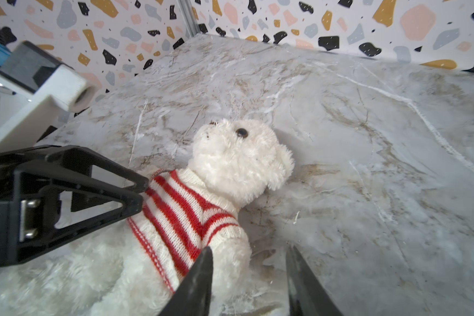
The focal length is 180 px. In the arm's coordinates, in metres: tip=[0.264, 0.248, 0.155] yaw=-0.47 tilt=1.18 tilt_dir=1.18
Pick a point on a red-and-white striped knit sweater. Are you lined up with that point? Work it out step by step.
Red-and-white striped knit sweater: pixel (187, 219)
Spot straight below the gripper: (273, 287)
Error right in the picture ≈ -0.073 m
Error up in the picture ≈ 0.046 m
Picture right, in the arm's axes = (cos(yaw), sin(yaw)) = (cos(-0.47), sin(-0.47)) = (0.892, -0.453)
Picture up, in the arm's axes = (-sin(yaw), cos(yaw)) = (0.453, 0.892)
Move = error right × picture right + error up × picture up = -0.073 × (0.892, -0.453) + 0.046 × (0.453, 0.892) = (-0.044, 0.074) m
Target = tip + move = (0.264, 0.248) + (-0.044, 0.074) = (0.220, 0.322) m
Length of the move = √((-0.044)² + 0.074²) = 0.086 m
Lined up (within 0.02 m)? 0.086 ≥ 0.02, so no
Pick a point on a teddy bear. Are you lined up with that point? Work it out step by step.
Teddy bear: pixel (121, 272)
Spot straight below the gripper: (273, 287)
Error right in the picture ≈ -0.151 m
Error up in the picture ≈ 0.012 m
Picture right, in the arm's axes = (cos(yaw), sin(yaw)) = (cos(-0.47), sin(-0.47)) = (0.892, -0.453)
Picture up, in the arm's axes = (-sin(yaw), cos(yaw)) = (0.453, 0.892)
Move = error right × picture right + error up × picture up = -0.151 × (0.892, -0.453) + 0.012 × (0.453, 0.892) = (-0.129, 0.079) m
Target = tip + move = (0.264, 0.248) + (-0.129, 0.079) = (0.135, 0.327) m
Length of the move = √((-0.129)² + 0.079²) = 0.151 m
Lined up (within 0.02 m)? 0.151 ≥ 0.02, so no
